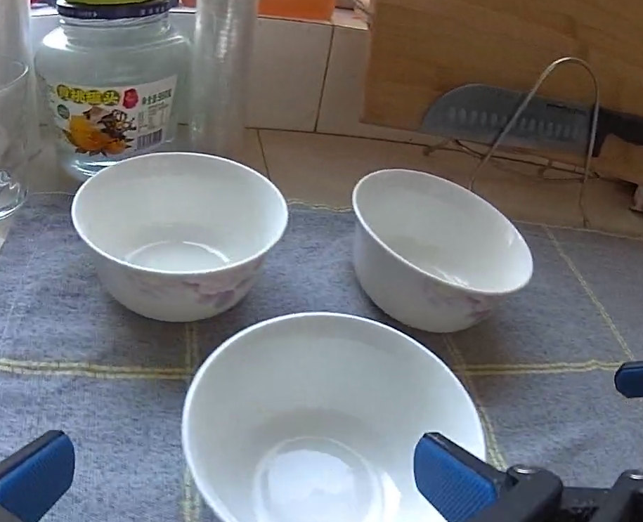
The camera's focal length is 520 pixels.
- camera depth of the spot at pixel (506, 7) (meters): 0.386
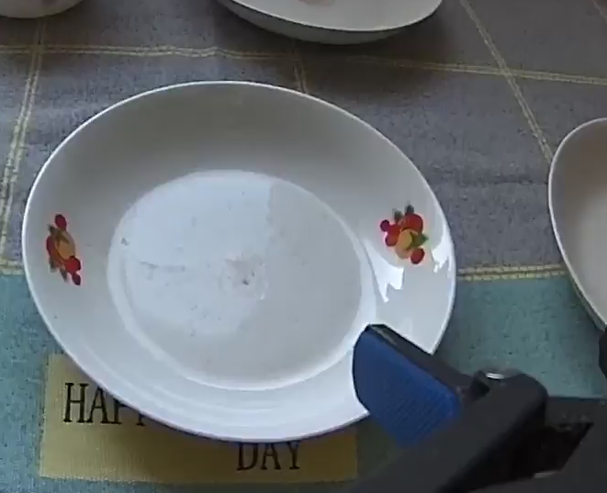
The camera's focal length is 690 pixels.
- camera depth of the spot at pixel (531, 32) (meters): 0.484
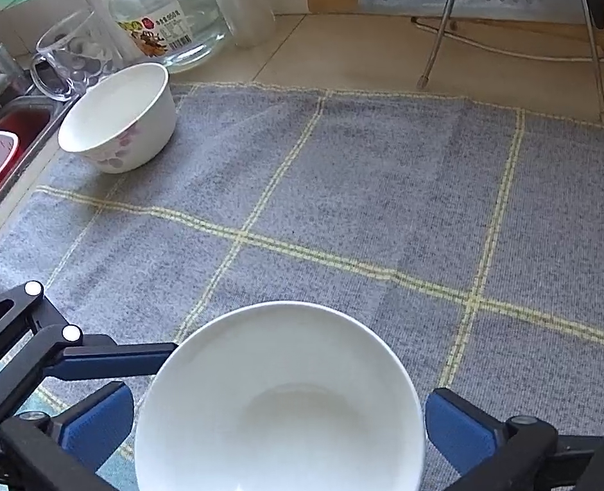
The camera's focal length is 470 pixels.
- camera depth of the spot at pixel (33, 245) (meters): 0.385
